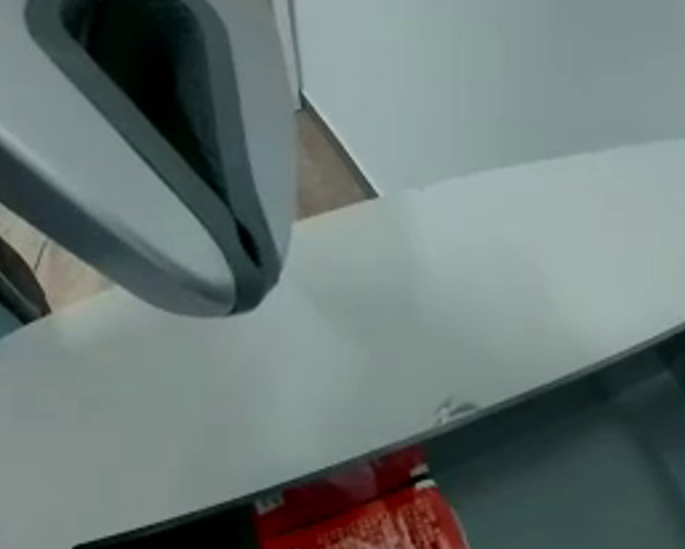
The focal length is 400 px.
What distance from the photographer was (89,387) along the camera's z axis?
171mm

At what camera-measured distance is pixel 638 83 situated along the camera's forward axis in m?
0.39

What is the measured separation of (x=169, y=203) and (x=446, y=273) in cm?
15.2

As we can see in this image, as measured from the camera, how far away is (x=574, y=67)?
0.48m

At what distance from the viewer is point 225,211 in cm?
8.3

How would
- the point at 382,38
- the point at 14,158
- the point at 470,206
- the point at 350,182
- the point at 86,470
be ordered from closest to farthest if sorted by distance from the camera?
1. the point at 14,158
2. the point at 86,470
3. the point at 470,206
4. the point at 382,38
5. the point at 350,182

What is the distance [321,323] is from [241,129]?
4.27 inches

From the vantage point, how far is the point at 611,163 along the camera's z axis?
0.27m

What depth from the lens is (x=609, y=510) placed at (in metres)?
0.12

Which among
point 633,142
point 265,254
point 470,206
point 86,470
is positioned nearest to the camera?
point 265,254

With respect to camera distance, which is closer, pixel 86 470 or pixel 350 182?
pixel 86 470

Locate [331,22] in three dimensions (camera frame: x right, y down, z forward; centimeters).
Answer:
(-3.9, -79.5, 122.6)

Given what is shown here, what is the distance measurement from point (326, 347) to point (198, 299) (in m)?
0.10

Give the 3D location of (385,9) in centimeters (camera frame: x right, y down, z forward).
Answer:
(9.0, -62.4, 89.9)

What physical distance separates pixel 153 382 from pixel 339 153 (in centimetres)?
148.0

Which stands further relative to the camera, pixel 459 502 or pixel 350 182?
pixel 350 182

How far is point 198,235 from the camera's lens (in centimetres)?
7.8

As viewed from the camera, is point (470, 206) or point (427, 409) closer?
point (427, 409)

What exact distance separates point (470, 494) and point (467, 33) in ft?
2.47

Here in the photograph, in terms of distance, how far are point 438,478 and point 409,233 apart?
0.433 feet

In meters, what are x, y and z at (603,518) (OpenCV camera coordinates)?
(0.101, 0.089, 0.116)

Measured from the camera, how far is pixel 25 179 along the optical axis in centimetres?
6.4

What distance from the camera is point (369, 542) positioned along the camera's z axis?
4.47 inches
